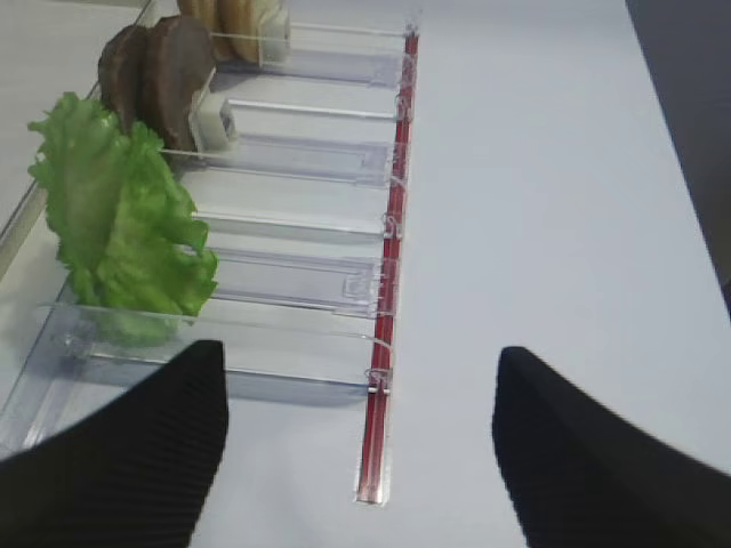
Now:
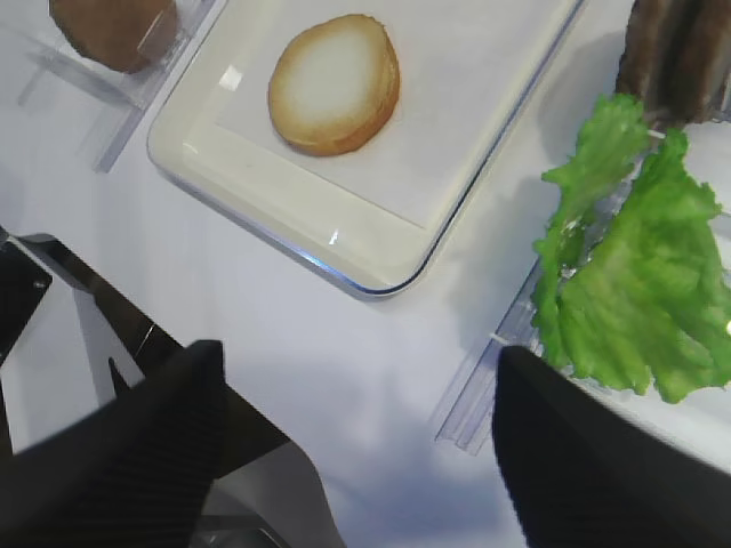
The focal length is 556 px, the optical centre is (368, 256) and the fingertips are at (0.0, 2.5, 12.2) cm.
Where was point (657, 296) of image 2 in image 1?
[152, 225]
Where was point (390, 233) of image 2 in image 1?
out of view
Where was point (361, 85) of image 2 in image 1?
out of view
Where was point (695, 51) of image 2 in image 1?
[148, 91]
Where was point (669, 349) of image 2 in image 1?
[175, 268]
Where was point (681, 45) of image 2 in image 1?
[140, 89]
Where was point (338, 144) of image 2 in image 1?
out of view
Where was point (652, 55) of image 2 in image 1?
[119, 91]
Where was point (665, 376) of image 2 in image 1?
[183, 298]
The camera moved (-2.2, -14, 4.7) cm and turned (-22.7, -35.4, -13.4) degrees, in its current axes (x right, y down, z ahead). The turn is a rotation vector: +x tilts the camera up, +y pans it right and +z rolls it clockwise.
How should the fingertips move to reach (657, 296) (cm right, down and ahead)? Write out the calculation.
Same point in image 1: (152, 225)
Lens distortion: small
Without the rotation = (152, 225) rotated by (22.7, 35.4, 13.4) degrees = (549, -26)
Parallax in y = -26 - 296 = -322 px
Pixels from centre = -26 - 256 = -282 px
Depth = (focal length * move down - pixels from centre * move ahead) / parallax = (556 * (-14) - (-282) * 4.7) / (-322) = (-7784 - (-1325.4)) / (-322) = -6458.6 / (-322) = 20.1 cm
Right of the camera = (x - centre x) * depth / focal length = (657 - 368) * 20.1 / 556 = 10.4 cm
Down from the camera = (y - centre y) * depth / focal length = (296 - 256) * 20.1 / 556 = 1.4 cm
From the fingertips = (right, down, depth) - fingertips = (10.4, 1.4, 20.1) - (0.0, 2.5, 12.2) = (10.4, -1.1, 7.9) cm
If I closed now, would that point be between the fingertips? no
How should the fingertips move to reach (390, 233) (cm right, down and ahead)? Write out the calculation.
Same point in image 1: out of view, so can't triangulate
Estimated depth: about 33.4 cm
Right of the camera = (x - centre x) * depth / focal length = (390 - 368) * 33.4 / 556 = 1.3 cm
Down from the camera = (y - centre y) * depth / focal length = (233 - 256) * 33.4 / 556 = -1.4 cm
From the fingertips = (right, down, depth) - fingertips = (1.3, -1.4, 33.4) - (0.0, 2.5, 12.2) = (1.3, -3.9, 21.2) cm
If I closed now, would that point be between the fingertips? no
